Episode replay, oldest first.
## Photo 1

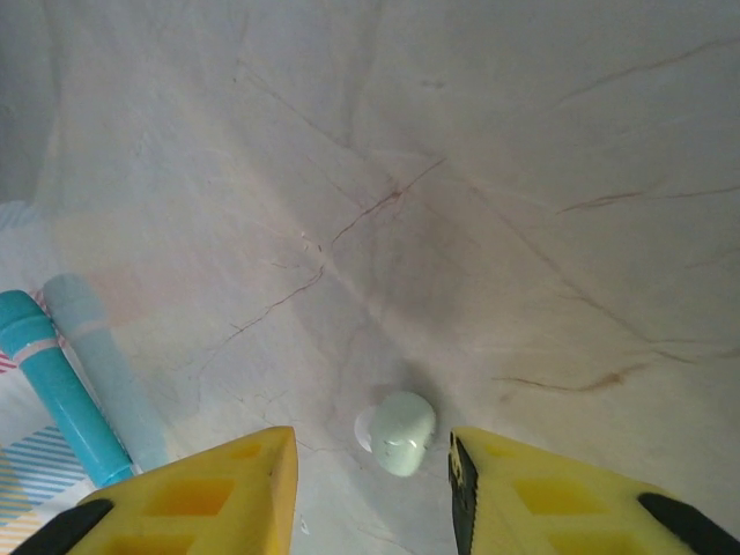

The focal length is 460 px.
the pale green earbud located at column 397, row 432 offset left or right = right 6 mm
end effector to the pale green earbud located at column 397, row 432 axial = 11 mm
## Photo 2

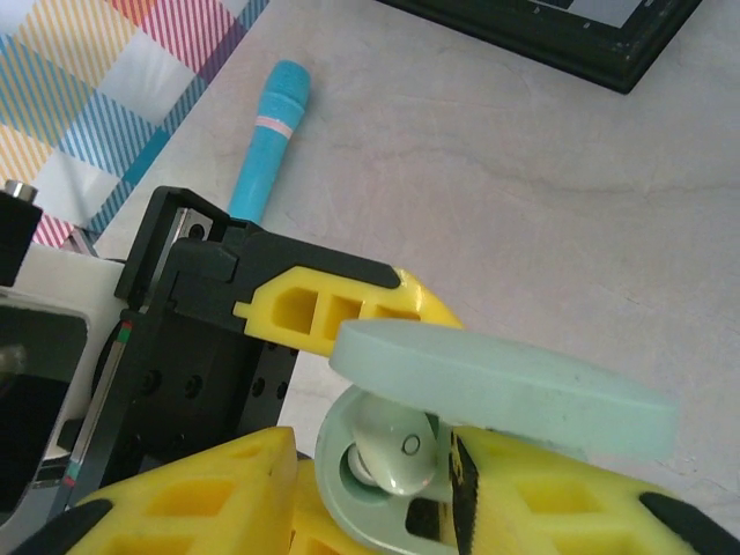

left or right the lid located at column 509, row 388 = right
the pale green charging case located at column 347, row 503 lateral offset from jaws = left 5 mm
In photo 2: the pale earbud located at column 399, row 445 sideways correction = right 6 mm
